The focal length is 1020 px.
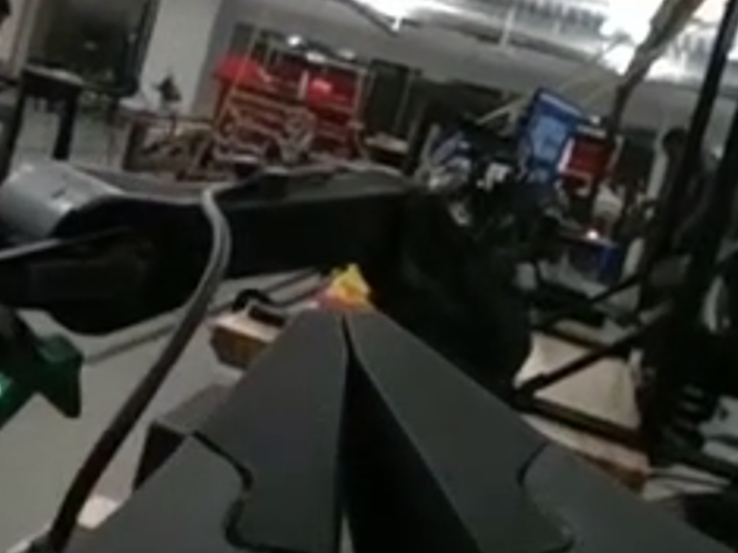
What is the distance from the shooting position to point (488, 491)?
6.9 centimetres

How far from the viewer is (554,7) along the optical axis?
5662 mm

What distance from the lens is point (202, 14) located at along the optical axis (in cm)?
573.3

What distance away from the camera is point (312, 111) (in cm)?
571.5

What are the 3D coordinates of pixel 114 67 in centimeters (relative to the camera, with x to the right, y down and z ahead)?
(-145.5, -119.2, 563.1)

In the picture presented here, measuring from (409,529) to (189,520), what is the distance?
21 mm

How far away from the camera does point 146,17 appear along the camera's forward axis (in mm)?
5644

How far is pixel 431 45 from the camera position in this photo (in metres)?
5.76

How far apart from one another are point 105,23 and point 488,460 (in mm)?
5888

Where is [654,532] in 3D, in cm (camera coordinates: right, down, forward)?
(1.7, 1.5, 6.5)

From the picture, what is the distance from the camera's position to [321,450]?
0.07 metres

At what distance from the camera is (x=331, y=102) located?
5708 millimetres

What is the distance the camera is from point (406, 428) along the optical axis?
0.261ft

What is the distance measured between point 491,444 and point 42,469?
322.2 cm

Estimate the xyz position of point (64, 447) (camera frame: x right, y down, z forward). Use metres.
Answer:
(-0.999, 0.558, 3.300)
